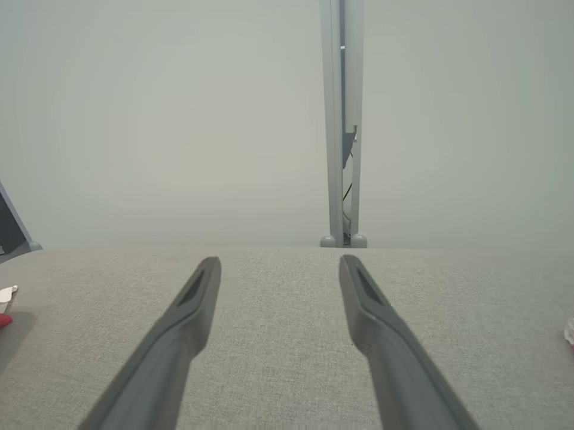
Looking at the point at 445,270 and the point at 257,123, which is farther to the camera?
the point at 257,123

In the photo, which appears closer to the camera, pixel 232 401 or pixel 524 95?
pixel 232 401

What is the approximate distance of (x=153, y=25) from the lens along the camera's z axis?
0.618 meters

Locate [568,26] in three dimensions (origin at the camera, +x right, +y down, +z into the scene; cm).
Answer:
(46.9, -31.5, 50.4)

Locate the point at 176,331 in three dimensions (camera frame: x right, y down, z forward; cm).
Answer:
(-2.8, 2.9, 7.1)

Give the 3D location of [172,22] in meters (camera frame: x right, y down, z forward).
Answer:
(-0.232, -0.389, 0.610)

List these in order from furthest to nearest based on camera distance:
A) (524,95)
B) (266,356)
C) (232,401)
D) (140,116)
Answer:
(140,116) > (524,95) > (266,356) > (232,401)

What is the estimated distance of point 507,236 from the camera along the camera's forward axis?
669 mm

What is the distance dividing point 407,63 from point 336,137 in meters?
0.185

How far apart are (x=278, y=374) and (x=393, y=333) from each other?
206mm

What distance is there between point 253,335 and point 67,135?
0.776 metres

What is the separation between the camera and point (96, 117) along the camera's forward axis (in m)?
0.717

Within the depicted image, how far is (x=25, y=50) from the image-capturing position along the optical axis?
26.41 inches

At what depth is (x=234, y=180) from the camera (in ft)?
2.396

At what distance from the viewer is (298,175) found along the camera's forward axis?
27.61 inches

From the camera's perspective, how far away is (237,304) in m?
0.335

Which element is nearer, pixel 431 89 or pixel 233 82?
pixel 431 89

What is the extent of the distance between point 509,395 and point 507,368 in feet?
0.090

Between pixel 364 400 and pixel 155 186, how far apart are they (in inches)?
28.36

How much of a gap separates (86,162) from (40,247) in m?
0.397

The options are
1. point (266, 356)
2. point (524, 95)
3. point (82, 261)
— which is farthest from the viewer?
point (524, 95)

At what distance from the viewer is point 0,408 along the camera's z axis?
9.12 inches

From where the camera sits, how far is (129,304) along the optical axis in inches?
13.89
